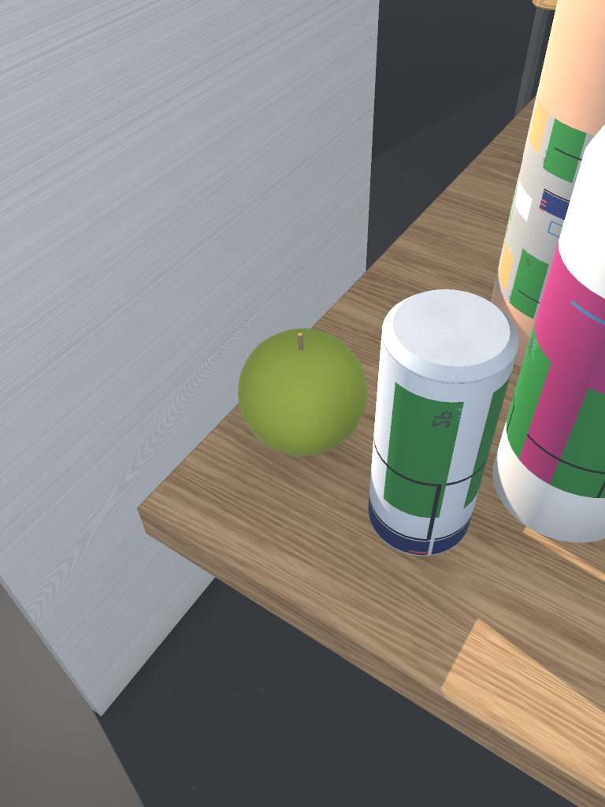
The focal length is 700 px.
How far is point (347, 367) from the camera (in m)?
0.365
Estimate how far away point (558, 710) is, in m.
0.302
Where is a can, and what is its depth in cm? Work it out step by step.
Position in the image: (436, 415)
Opposite edges: (375, 405), (492, 438)
Apparent span = sqrt((492 - 375)^2 + (438 - 405)^2) = 122 px
Physical span ≈ 5.1 cm
Distance = focal length * physical span / apparent span = 700 * 5.1 / 122 = 29.3 cm
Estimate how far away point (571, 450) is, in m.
0.310
